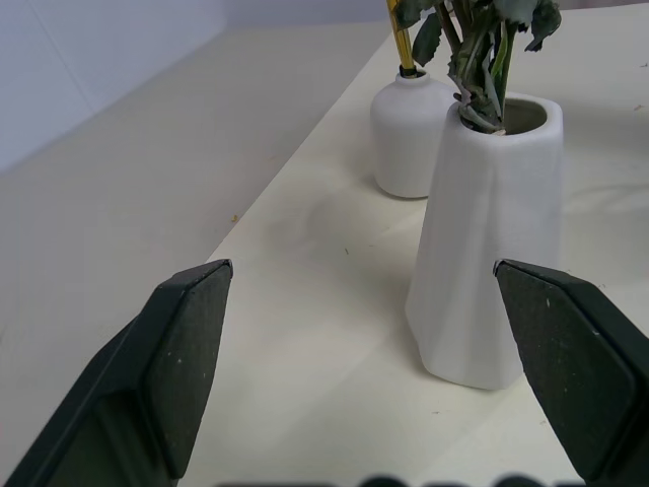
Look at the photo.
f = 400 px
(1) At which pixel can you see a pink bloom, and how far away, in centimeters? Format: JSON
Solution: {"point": null, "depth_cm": null}
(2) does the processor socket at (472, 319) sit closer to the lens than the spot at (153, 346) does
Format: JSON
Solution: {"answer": null}
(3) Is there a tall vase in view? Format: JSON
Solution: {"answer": true}
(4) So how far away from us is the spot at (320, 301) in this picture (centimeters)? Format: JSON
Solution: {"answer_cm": 26.9}
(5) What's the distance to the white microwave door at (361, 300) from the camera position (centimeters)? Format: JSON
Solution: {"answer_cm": null}
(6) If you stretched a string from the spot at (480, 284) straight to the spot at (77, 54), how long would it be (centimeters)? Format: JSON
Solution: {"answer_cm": 67.6}
